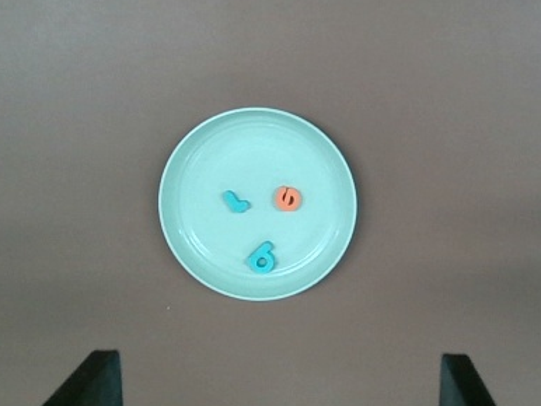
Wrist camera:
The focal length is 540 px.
The camera's distance to the spot at (0,79) comes out to 574 mm.
The distance between the lens and the spot at (295,286) is 566 mm.
The spot at (98,303) lies at a distance from the spot at (14,132) of about 202 mm.
The distance from the spot at (125,359) to the spot at (0,79) is 327 mm.
